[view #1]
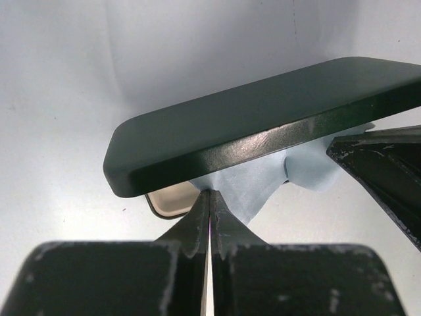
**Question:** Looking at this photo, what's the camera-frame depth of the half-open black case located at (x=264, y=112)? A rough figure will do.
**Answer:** 123 mm

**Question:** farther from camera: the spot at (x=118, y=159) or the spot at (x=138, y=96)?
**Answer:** the spot at (x=138, y=96)

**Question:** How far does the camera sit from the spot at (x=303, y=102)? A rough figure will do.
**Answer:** 123 mm

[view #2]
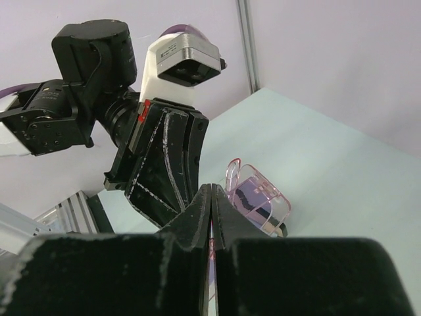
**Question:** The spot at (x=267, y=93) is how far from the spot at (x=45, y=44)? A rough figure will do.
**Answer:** 680 mm

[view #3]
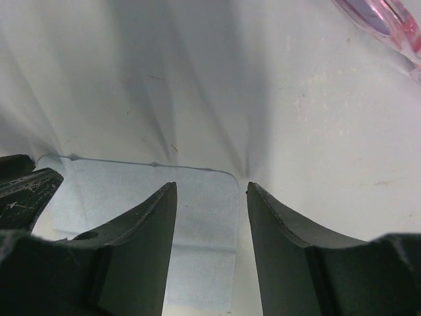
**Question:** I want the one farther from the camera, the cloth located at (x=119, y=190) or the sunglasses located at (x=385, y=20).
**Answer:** the cloth

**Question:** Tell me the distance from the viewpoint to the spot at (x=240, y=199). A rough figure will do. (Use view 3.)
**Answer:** 166 mm

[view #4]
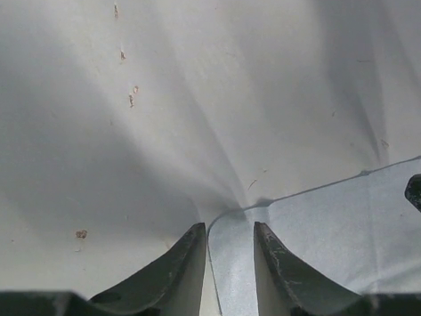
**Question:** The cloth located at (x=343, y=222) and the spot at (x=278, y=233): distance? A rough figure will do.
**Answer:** 35 mm

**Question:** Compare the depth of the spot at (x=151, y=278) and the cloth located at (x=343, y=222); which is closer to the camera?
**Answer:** the spot at (x=151, y=278)

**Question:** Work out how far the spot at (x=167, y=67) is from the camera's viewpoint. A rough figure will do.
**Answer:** 136 mm

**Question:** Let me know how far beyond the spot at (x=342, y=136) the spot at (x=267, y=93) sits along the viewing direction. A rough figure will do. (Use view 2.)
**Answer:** 219 mm

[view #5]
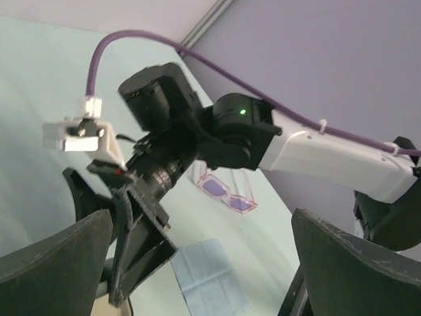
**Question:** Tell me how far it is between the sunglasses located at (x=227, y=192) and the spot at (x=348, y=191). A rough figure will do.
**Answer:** 414 mm

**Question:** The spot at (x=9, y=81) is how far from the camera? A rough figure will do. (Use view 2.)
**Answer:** 587 mm

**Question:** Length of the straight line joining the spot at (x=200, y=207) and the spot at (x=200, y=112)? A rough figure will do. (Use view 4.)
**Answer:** 40 mm

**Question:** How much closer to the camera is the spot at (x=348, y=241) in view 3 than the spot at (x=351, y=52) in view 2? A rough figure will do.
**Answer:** 535 mm

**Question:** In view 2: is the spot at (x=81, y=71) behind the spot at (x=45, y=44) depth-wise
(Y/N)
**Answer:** N

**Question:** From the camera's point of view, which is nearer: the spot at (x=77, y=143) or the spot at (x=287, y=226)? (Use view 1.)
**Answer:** the spot at (x=77, y=143)

